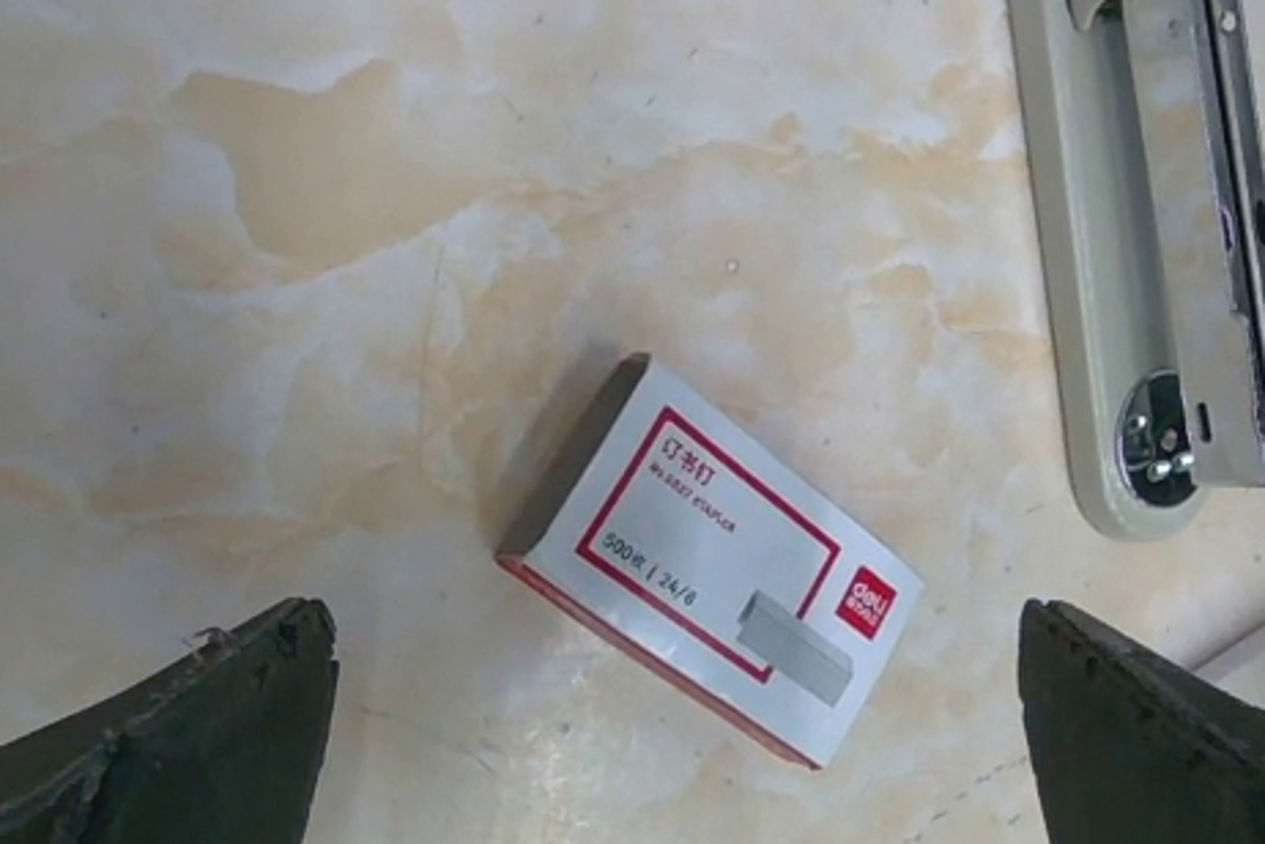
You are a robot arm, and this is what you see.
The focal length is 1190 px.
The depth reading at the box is 18.5 cm.
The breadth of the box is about 3.9 cm.
